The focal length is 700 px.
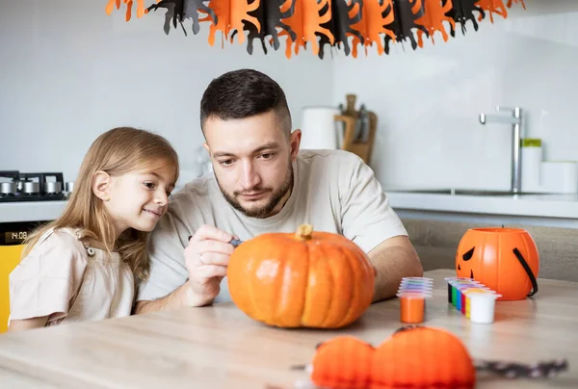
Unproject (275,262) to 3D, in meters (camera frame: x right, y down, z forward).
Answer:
(-0.02, 0.11, 1.09)

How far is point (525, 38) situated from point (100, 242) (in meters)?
2.37

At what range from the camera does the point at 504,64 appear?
3.34 meters

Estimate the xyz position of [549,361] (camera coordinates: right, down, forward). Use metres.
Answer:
(0.33, 0.21, 0.88)

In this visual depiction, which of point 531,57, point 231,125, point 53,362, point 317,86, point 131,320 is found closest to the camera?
point 53,362

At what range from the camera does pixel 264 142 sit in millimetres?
1562

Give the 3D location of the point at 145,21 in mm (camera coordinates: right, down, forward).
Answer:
(-638, -771, 3100)

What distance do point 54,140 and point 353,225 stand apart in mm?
1482

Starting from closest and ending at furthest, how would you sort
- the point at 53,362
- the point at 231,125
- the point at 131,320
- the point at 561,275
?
the point at 53,362, the point at 131,320, the point at 231,125, the point at 561,275

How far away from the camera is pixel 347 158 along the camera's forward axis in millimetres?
1910

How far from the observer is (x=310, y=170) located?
6.21 ft

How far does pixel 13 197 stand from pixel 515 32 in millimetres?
2376

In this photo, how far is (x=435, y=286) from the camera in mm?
1551

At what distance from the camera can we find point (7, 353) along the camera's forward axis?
997 millimetres

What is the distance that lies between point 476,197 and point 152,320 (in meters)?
1.85

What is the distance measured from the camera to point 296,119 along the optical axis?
12.3 ft

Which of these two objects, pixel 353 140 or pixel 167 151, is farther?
pixel 353 140

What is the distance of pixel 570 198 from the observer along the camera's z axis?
2.75 m

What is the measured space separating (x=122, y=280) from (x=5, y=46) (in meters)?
1.32

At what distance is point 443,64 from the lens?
3.55 meters

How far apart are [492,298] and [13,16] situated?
2.17 metres

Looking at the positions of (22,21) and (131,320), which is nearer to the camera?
(131,320)

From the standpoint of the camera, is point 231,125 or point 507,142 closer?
point 231,125
